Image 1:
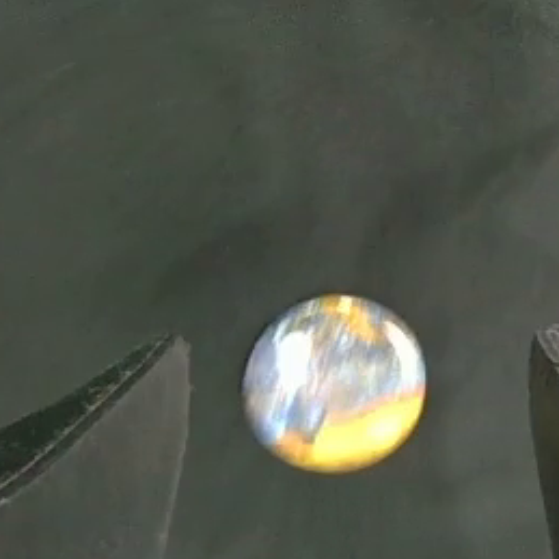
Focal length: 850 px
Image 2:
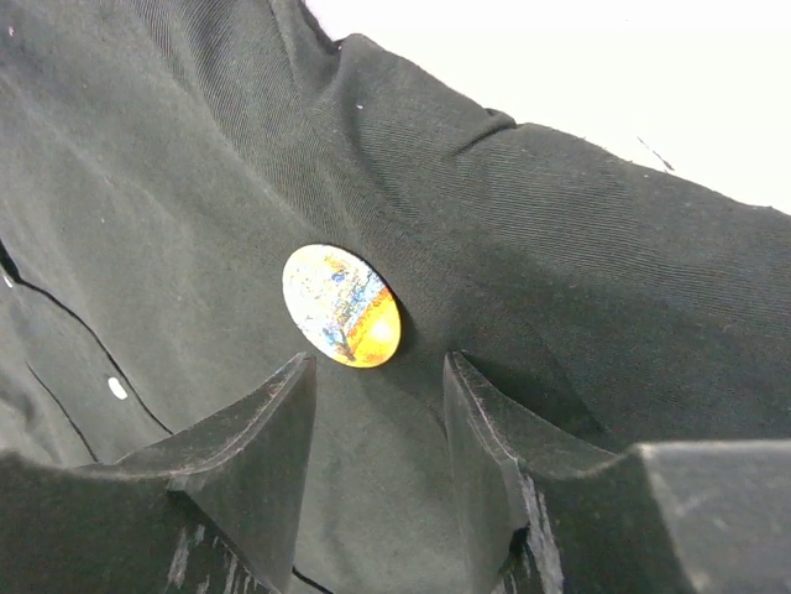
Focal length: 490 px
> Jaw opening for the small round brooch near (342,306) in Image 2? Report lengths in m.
0.047 m
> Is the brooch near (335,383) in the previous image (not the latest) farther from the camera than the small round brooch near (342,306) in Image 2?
yes
